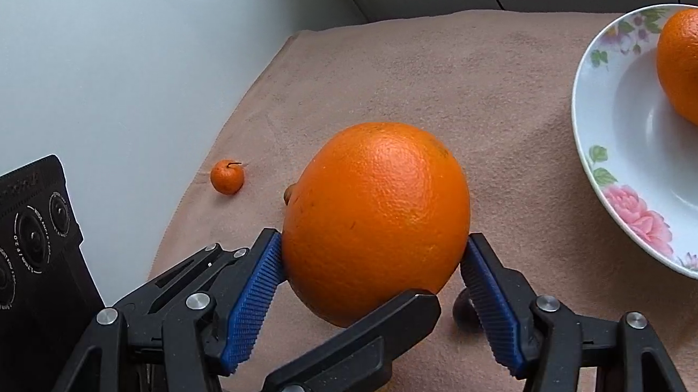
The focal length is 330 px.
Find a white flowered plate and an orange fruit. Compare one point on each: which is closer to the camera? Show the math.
White flowered plate: at (627, 134), depth: about 14.2 cm
Orange fruit: at (377, 216), depth: about 8.9 cm
Comparison: 8.9 < 14.2
Answer: orange fruit
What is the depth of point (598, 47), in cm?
15.7
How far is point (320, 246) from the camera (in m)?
0.09
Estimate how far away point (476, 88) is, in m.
0.23
